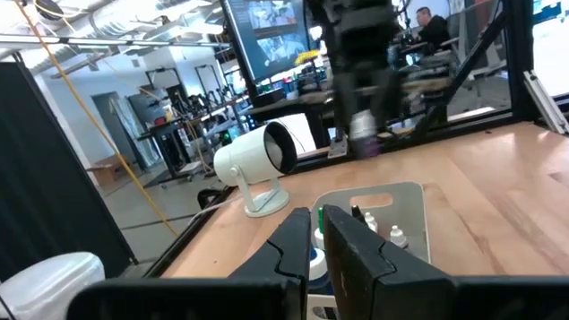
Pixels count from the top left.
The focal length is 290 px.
Are the camera and the spot at pixel <37, 237> separated by more than 89 cm?
yep
Are the camera and the spot at pixel <466, 115> separated by more than 200 cm?
nope
Are the camera and the spot at pixel <364, 280> separated by more than 2.7 cm?
yep
Are the camera and the spot at pixel <335, 166> separated by more than 140 cm?
nope
Are the camera and the spot at pixel <162, 90> separated by more than 300 cm?
yep
Are the camera and the spot at pixel <413, 199> separated by more than 20 cm?
yep
